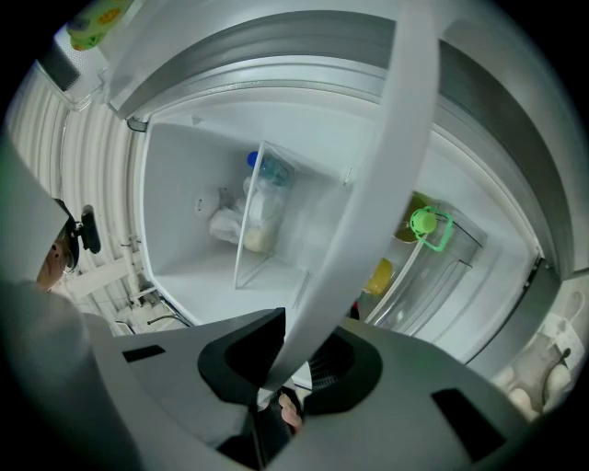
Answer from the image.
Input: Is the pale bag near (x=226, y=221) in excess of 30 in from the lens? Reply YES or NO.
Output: NO.
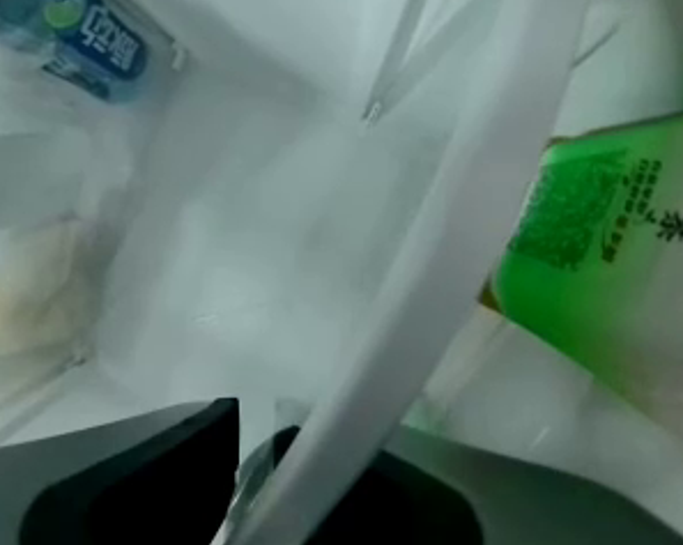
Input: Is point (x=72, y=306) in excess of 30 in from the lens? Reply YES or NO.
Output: NO.
